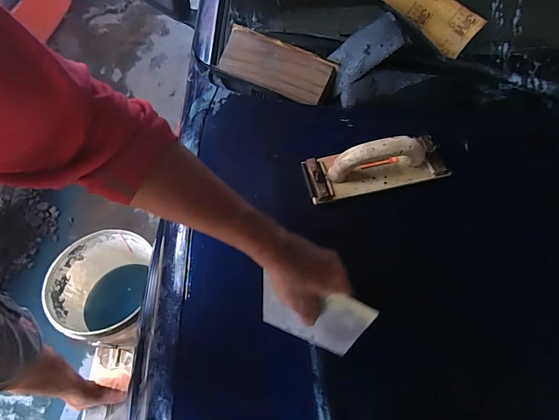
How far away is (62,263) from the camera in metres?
0.996

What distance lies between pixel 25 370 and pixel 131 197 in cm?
61.0

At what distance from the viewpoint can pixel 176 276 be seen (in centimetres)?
52.9

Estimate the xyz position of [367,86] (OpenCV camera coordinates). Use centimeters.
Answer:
(17.6, -24.6, 67.0)

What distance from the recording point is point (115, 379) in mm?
1061

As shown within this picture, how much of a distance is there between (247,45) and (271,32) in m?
0.056

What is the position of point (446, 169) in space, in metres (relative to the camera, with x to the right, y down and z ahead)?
(0.271, -0.065, 0.543)

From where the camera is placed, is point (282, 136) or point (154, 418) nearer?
point (154, 418)

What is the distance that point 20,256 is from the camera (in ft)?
6.152

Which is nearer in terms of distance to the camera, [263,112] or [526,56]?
[263,112]

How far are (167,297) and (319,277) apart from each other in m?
0.270

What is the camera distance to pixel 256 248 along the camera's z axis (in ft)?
1.172

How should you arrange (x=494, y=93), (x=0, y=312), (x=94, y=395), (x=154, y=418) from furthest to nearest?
1. (x=94, y=395)
2. (x=494, y=93)
3. (x=0, y=312)
4. (x=154, y=418)

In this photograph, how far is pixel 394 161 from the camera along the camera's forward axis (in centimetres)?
55.7

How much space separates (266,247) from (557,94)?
0.706 m

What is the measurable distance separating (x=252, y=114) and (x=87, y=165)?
0.385 m

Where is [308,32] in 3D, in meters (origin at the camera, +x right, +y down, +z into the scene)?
(0.060, -0.362, 0.686)

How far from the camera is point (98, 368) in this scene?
1.097m

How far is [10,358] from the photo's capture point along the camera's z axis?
627 millimetres

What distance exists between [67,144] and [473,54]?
793mm

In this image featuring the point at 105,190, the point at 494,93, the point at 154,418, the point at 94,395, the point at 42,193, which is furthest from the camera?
the point at 42,193

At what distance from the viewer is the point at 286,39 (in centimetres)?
69.7

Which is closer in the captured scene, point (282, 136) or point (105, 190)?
point (105, 190)
